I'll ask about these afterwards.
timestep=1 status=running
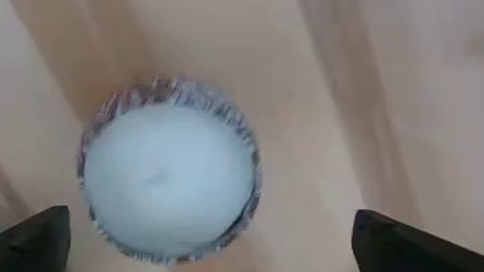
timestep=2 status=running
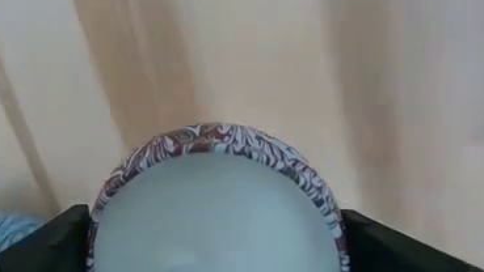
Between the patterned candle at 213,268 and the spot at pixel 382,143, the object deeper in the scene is the spot at pixel 382,143.
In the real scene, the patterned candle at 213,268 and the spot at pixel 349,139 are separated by 102 mm, point to point.
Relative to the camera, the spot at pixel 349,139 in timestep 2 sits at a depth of 176 mm.
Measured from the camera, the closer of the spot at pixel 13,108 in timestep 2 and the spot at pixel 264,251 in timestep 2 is the spot at pixel 264,251 in timestep 2.
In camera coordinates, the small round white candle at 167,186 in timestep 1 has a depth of 129 mm.
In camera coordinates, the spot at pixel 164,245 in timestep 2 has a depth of 90 mm.
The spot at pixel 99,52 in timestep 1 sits 147 mm from the camera.
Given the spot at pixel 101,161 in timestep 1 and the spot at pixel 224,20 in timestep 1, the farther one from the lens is the spot at pixel 224,20 in timestep 1.
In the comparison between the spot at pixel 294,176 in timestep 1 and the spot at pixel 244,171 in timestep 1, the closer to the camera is the spot at pixel 244,171 in timestep 1.
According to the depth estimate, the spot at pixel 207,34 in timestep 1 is 153 mm from the camera.
